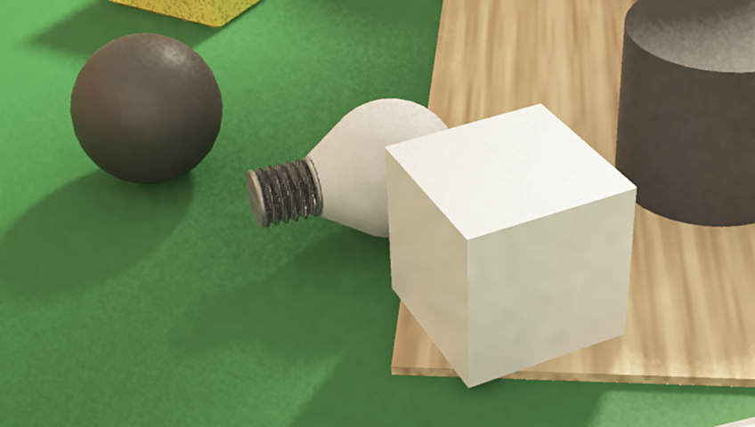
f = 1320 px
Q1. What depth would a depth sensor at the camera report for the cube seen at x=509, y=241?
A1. 299mm

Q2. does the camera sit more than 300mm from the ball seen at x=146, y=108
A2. Yep

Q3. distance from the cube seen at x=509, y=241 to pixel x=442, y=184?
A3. 24mm

